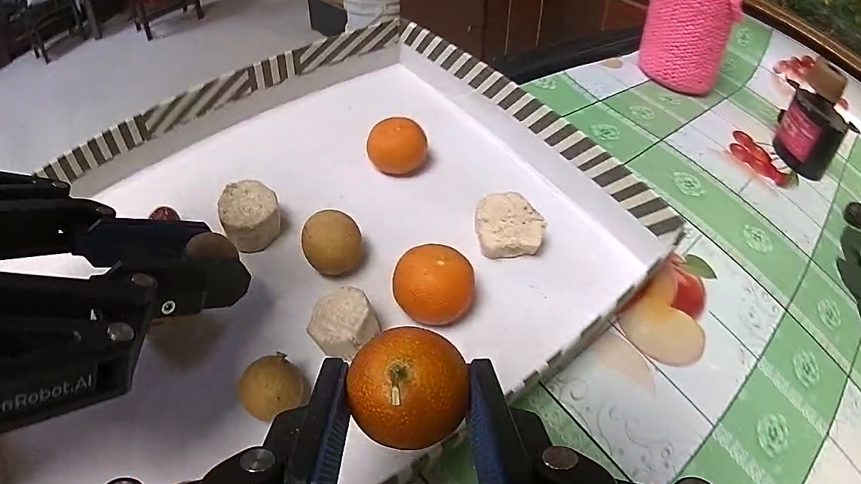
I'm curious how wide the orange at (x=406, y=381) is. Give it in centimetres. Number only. 3
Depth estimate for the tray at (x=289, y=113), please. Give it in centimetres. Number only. 27
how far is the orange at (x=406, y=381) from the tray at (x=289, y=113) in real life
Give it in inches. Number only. 9
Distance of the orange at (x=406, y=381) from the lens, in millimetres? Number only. 100
